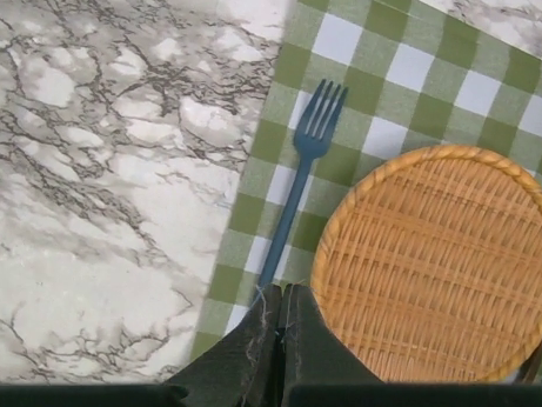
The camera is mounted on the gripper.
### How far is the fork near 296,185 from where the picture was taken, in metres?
0.322

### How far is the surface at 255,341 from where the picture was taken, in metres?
0.097

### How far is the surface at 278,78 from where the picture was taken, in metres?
0.317

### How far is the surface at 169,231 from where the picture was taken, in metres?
0.327

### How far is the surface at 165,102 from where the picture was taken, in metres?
0.315

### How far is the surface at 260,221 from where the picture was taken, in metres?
0.329

